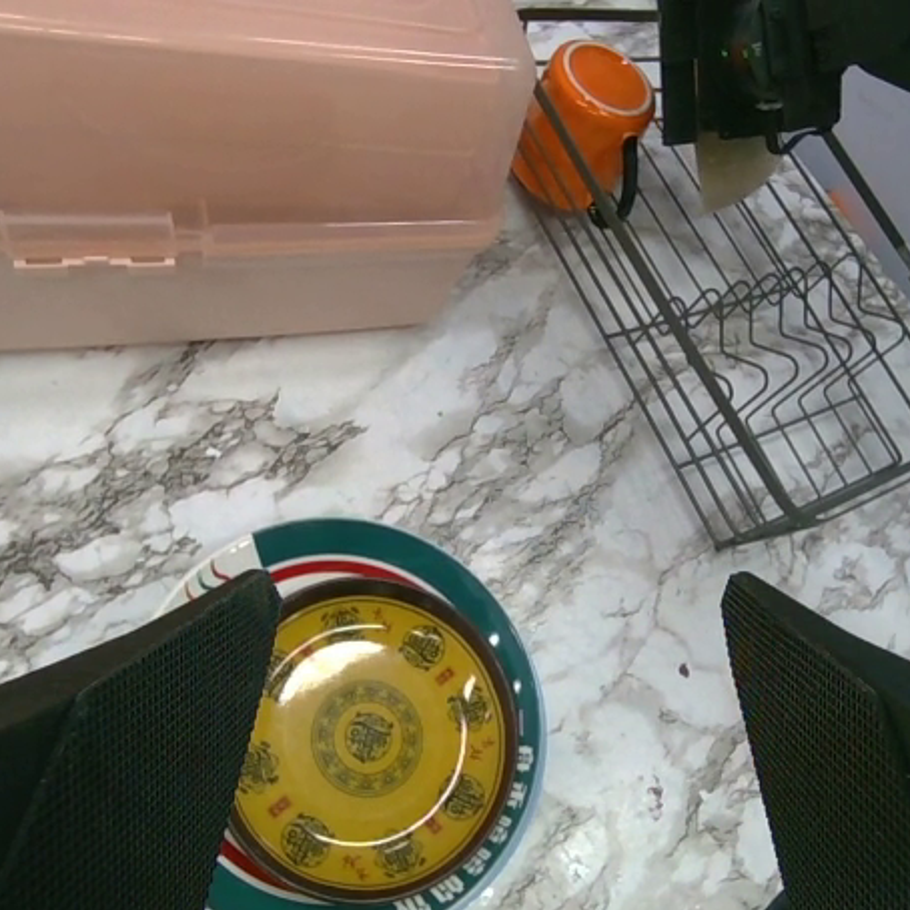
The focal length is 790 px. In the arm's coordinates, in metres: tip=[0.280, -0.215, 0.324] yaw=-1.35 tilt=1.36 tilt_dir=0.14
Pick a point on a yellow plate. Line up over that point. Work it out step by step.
Yellow plate: at (377, 772)
Where the gripper would land: (332, 768)
Offset right in the image ≈ 0.022 m
Offset up in the image ≈ -0.001 m
Image right, in the arm's axes = (cos(yaw), sin(yaw)) = (cos(-1.35), sin(-1.35)) = (0.219, -0.976)
Image up, in the arm's axes = (-sin(yaw), cos(yaw)) = (0.976, 0.219)
Move = offset right × image right + offset up × image up = 0.022 × (0.219, -0.976) + (-0.001) × (0.976, 0.219) = (0.004, -0.022) m
Goal = tip + move = (0.280, -0.215) + (0.004, -0.022) = (0.284, -0.237) m
Distance to move = √(0.004² + (-0.022)²) = 0.022 m
Lined up before moving (within 0.02 m)? 0.022 ≥ 0.02, so no
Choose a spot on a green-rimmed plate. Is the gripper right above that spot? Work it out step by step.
Green-rimmed plate: at (301, 552)
Where the gripper would land: (332, 768)
Offset right in the image ≈ -0.027 m
Offset up in the image ≈ 0.101 m
Image right, in the arm's axes = (cos(yaw), sin(yaw)) = (cos(-1.35), sin(-1.35)) = (0.219, -0.976)
Image up, in the arm's axes = (-sin(yaw), cos(yaw)) = (0.976, 0.219)
Move = offset right × image right + offset up × image up = -0.027 × (0.219, -0.976) + 0.101 × (0.976, 0.219) = (0.093, 0.048) m
Goal = tip + move = (0.280, -0.215) + (0.093, 0.048) = (0.373, -0.167) m
Distance to move = √(0.093² + 0.048²) = 0.105 m
Lined up (within 0.02 m)? 0.105 ≥ 0.02, so no
